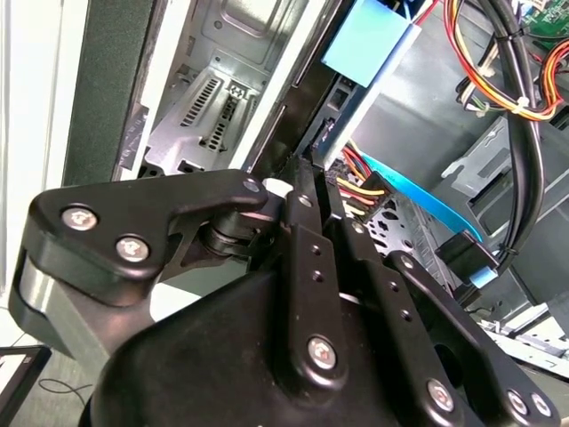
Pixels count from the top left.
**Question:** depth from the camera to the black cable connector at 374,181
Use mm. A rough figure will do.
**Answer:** 174

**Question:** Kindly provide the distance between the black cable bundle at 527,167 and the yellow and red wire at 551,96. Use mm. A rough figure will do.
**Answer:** 55

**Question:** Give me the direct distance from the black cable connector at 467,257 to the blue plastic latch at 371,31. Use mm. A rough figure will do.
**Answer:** 88

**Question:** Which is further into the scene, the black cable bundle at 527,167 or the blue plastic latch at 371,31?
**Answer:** black cable bundle

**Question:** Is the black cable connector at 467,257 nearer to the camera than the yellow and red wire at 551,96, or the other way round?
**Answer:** black cable connector

